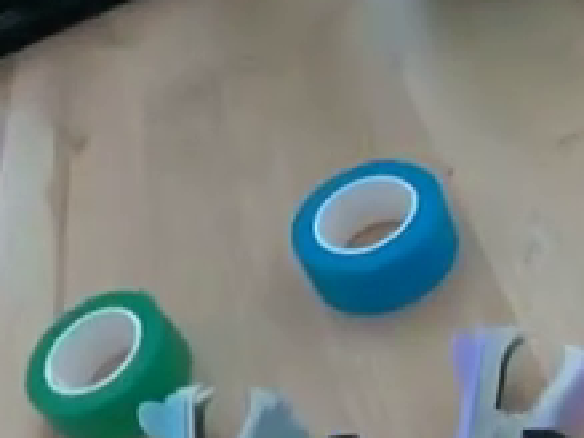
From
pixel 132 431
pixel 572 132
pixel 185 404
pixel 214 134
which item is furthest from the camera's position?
pixel 214 134

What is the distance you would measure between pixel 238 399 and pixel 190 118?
0.206 meters

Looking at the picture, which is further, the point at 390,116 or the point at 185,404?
the point at 390,116

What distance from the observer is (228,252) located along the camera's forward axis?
1.302 feet

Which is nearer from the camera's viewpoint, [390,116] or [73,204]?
[390,116]

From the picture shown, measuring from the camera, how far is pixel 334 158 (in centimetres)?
41.8

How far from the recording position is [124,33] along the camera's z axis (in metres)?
0.603

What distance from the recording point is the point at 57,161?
513 mm

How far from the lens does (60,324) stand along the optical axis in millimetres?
364

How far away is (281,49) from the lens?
50.8 centimetres

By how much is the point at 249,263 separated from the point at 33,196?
0.552 ft

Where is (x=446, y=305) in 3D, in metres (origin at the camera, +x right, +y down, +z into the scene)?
(0.059, 0.033, 0.326)

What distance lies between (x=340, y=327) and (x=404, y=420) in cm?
5.5

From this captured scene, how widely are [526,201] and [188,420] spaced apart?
0.161 m

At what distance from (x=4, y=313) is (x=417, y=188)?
0.217m

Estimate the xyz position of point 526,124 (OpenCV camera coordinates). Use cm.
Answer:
(10.4, -4.1, 38.3)

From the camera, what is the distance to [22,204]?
49.3 centimetres

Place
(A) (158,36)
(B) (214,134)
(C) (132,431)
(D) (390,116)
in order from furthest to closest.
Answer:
(A) (158,36) > (B) (214,134) > (D) (390,116) > (C) (132,431)

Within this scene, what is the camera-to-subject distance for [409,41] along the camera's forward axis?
0.466 metres

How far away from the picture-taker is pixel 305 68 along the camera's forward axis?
19.07 inches

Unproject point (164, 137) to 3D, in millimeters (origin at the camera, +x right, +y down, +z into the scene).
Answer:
(-69, -43, 489)

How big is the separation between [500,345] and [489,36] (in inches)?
8.46

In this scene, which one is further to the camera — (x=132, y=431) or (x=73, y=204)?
(x=73, y=204)
